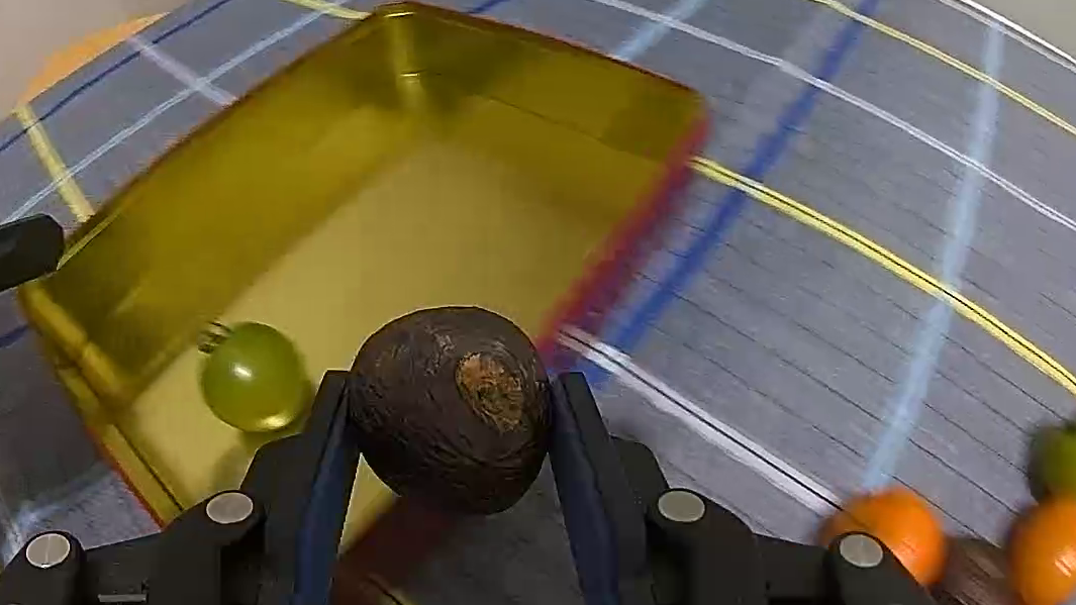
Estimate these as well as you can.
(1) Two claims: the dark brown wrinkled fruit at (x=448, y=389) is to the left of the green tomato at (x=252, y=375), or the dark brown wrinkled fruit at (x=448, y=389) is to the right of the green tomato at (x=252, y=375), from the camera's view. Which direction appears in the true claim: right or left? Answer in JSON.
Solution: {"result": "right"}
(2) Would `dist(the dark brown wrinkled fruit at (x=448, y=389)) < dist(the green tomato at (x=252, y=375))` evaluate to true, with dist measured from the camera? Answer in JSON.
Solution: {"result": "yes"}
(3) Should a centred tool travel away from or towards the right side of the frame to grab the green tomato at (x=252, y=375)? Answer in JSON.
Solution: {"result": "away from"}
